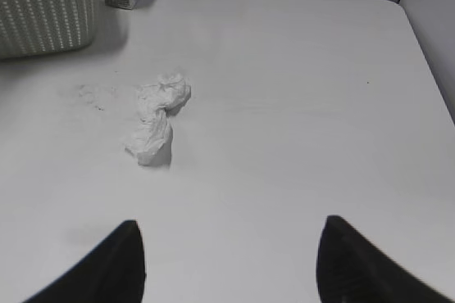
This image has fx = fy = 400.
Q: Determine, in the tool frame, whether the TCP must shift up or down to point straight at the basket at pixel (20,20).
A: up
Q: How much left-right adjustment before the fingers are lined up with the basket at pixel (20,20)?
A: left 22.7 cm
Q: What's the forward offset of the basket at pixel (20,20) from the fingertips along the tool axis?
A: 37.7 cm
